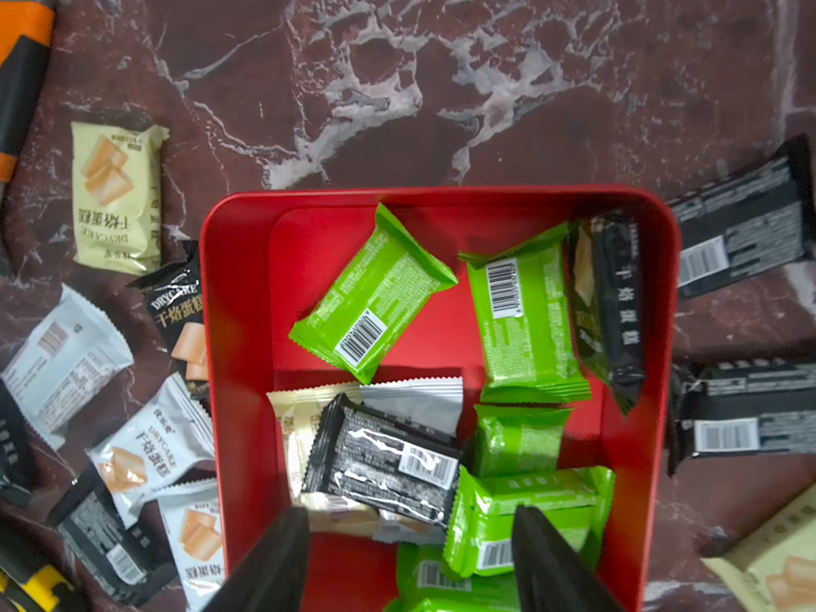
**Along the gripper's pointing direction, how far is the fingertip plane from the red tray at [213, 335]? [millimetres] Use a full sentence.**
Along the tool axis, the red tray sits beyond the tool tip by 75 mm.

**Is the black cookie packet at a distance of less than 160 mm from the tips of the gripper fingers? Yes or no?**
Yes.

**Alignment to the red tray, two components please: lateral and vertical. [millimetres] Use a full sentence.**
The sideways and vertical offset from the gripper's axis to the red tray is 86 mm left and 11 mm up.

